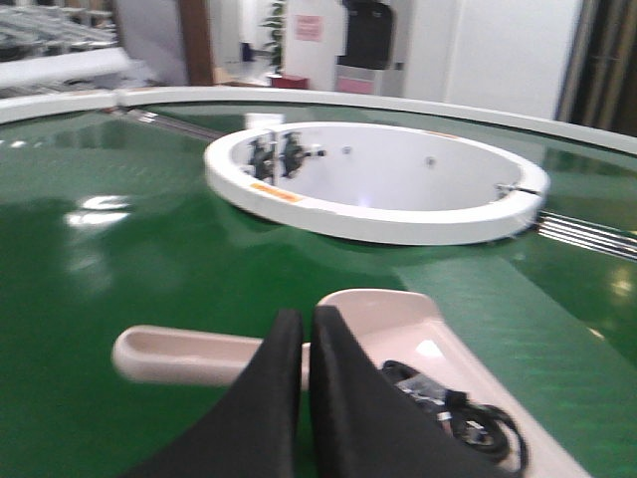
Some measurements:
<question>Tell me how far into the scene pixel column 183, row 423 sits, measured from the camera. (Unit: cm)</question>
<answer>33.6 cm</answer>
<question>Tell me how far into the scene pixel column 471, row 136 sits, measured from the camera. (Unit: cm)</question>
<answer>135.6 cm</answer>
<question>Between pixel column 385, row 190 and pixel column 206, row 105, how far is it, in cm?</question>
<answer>64.5 cm</answer>
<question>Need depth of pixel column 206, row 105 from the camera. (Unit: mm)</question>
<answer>1487 mm</answer>
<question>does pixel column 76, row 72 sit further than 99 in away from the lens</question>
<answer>no</answer>
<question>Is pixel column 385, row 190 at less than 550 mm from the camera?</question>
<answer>no</answer>
